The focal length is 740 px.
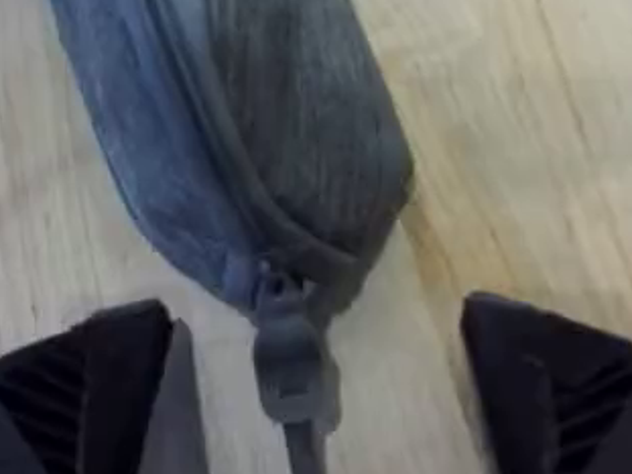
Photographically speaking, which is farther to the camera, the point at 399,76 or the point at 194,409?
the point at 399,76

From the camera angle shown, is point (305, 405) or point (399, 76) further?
point (399, 76)

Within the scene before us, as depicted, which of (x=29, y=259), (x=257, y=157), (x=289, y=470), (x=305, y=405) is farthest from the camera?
(x=29, y=259)

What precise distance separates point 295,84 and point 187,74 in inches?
1.14

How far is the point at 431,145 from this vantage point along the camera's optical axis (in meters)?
0.233

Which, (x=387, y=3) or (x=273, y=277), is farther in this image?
(x=387, y=3)

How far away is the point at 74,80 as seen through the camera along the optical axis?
246 millimetres

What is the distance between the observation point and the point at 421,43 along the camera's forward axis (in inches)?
9.57

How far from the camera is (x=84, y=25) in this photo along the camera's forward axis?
7.23 inches

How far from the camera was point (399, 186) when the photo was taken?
0.217 metres

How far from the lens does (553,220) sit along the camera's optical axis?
223 millimetres

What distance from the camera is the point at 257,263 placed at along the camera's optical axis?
17.9 centimetres

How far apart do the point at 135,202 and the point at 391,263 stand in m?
0.077

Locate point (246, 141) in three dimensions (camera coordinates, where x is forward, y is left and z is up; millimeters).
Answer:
(162, 15, 21)

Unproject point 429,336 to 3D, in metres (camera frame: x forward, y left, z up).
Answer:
(0.215, -0.033, -0.029)

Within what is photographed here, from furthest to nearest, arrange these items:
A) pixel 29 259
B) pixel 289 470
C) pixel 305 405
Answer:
pixel 29 259 → pixel 289 470 → pixel 305 405

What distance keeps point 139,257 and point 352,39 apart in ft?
0.298

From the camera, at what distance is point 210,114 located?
0.157 m

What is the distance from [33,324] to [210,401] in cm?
5.9

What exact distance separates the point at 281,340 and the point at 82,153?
0.101m

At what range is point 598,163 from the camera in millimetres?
228

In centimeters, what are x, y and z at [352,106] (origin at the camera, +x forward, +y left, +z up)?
(19.3, -0.9, 3.3)
